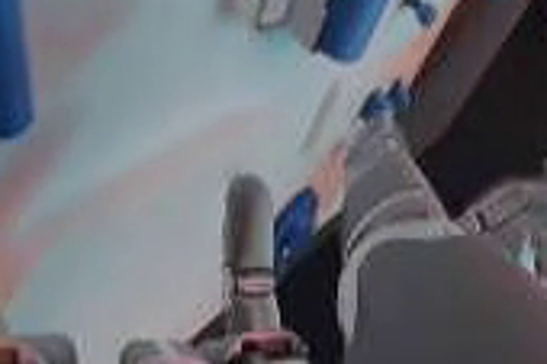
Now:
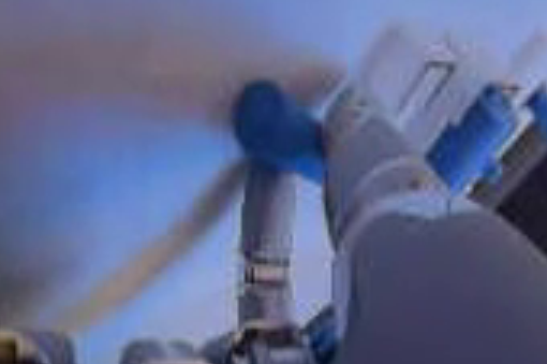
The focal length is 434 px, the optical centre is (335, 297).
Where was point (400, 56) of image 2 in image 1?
out of view
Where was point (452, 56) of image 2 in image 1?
out of view
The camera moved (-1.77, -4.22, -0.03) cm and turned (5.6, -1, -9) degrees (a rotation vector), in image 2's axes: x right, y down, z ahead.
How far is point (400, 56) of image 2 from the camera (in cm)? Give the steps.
Match in image 1: out of view, so can't triangulate
Depth ≈ 12.7 cm
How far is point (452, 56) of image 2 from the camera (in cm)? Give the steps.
Match in image 1: out of view, so can't triangulate
Depth ≈ 13.3 cm
